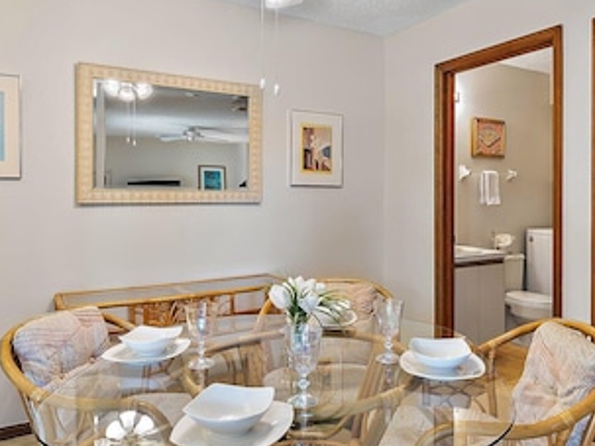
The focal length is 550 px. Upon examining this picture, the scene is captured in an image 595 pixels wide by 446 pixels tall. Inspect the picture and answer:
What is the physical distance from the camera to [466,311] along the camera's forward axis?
407cm

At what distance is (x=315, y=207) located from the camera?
3.90 metres

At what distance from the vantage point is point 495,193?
15.9ft

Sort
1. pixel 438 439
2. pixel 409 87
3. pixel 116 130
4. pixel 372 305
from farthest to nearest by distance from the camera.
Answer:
pixel 409 87 > pixel 116 130 > pixel 372 305 > pixel 438 439

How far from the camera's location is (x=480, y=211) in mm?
4825

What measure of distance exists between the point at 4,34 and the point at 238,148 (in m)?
1.39

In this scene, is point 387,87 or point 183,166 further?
point 387,87

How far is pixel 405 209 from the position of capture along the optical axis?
3995 millimetres

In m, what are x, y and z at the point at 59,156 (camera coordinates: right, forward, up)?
(-1.28, 3.09, 0.37)

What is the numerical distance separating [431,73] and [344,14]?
72cm

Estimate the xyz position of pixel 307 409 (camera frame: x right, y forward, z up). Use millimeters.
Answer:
(33, 1509, -501)

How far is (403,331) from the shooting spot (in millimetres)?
2379

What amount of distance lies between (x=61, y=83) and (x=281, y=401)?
2334 mm

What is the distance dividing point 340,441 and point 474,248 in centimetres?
370

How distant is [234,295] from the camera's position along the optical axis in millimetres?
3354

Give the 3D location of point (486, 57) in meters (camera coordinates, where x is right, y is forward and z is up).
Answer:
(1.19, 3.30, 1.04)

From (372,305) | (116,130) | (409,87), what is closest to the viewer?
(372,305)

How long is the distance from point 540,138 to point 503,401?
4150mm

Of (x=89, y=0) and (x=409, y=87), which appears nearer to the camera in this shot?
(x=89, y=0)

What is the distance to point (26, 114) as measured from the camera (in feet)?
9.83

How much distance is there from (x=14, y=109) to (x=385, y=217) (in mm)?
2528

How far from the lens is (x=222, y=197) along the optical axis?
353 cm

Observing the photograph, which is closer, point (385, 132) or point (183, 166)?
point (183, 166)
